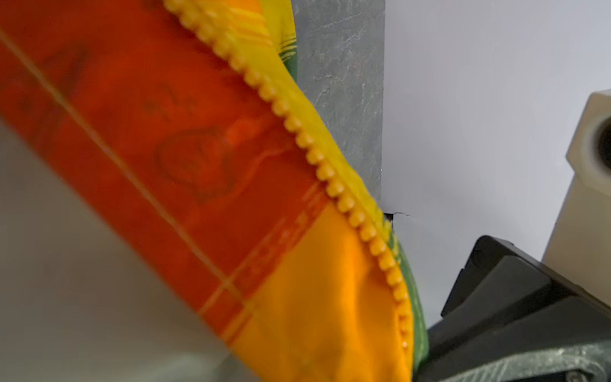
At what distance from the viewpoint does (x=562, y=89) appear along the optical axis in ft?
1.52

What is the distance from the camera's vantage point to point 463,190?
572mm

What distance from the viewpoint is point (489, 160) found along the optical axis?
0.54m

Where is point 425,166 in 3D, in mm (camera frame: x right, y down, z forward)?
(193, -36, 583)

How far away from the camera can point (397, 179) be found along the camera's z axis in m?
0.61

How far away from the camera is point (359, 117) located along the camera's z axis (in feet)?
1.47

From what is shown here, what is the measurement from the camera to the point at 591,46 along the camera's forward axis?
1.411 feet

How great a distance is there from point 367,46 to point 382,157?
200mm

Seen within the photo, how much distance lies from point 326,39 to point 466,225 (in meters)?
0.40

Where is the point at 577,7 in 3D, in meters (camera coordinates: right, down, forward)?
(0.347, -0.221, 0.423)

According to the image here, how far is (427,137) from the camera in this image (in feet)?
1.84

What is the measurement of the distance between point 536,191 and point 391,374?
0.57 meters

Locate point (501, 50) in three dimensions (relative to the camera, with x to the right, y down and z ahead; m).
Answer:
(0.268, -0.182, 0.477)

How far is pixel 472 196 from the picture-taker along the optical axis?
57.1 cm

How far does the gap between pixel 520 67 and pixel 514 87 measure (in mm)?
26

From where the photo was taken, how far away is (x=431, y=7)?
48.9 centimetres
